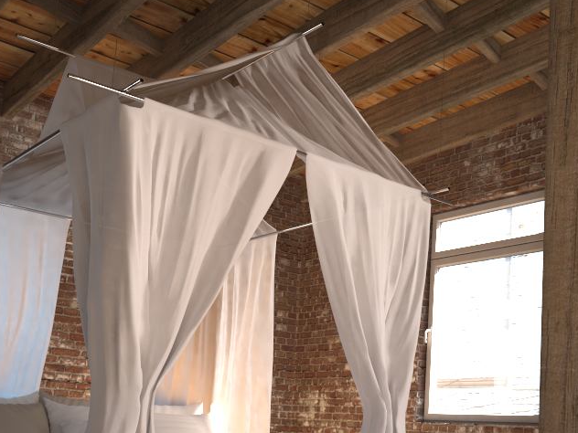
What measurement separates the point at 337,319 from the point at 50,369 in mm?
3429

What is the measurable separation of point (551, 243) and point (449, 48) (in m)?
2.96

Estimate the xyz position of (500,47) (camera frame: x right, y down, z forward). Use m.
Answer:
(1.49, -1.19, 5.76)

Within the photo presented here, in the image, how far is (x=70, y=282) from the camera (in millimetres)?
6841

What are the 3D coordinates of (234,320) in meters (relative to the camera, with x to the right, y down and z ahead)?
(-0.39, 0.76, 5.91)

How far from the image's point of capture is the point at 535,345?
5.81 m

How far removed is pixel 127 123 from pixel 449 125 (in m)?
4.02

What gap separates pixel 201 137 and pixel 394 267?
1272 millimetres

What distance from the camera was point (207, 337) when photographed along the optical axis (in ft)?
19.9

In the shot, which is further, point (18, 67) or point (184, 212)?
point (18, 67)

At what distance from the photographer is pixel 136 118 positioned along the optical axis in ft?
11.3

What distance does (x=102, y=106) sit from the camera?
3.56 meters

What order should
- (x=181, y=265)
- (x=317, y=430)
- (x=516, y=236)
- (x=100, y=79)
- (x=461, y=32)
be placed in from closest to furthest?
(x=181, y=265) → (x=100, y=79) → (x=461, y=32) → (x=516, y=236) → (x=317, y=430)

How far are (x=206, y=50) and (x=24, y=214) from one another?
1.57 meters

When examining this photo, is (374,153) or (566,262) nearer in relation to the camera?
(566,262)

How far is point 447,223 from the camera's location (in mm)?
6845

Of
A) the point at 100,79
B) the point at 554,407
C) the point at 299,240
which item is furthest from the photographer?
the point at 299,240

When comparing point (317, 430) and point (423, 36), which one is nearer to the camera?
point (423, 36)

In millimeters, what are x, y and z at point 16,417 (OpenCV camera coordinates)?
(-1609, 1193, 4870)

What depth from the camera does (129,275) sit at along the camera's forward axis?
3.26 metres

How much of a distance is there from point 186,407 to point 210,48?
2.47 metres

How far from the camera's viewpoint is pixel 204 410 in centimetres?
596

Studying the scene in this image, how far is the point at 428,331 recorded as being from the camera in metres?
6.67
